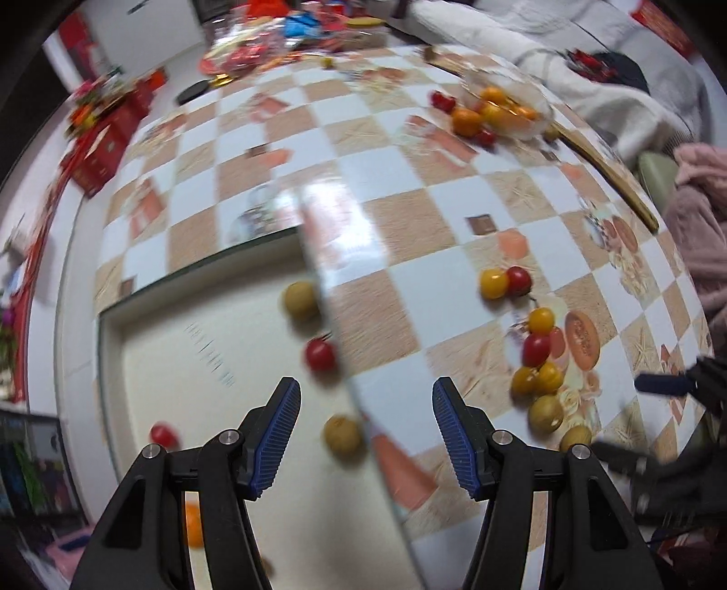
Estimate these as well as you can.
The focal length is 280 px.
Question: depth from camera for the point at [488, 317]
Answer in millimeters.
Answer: approximately 195 mm

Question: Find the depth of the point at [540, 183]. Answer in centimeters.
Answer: approximately 23.8 cm

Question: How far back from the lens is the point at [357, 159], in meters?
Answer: approximately 0.247 m

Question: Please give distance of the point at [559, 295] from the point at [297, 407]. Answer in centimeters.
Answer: approximately 22.0 cm

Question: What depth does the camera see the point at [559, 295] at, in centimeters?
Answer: approximately 19.9 cm

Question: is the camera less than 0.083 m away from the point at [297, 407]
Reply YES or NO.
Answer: NO

